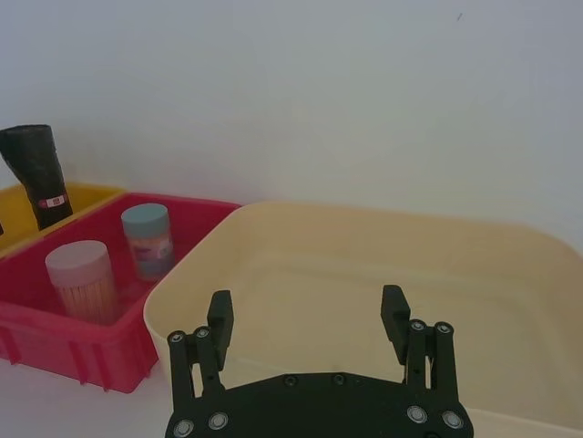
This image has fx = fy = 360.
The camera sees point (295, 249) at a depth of 45 cm.
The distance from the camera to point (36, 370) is 31 cm.
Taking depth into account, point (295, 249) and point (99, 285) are 22 cm apart.
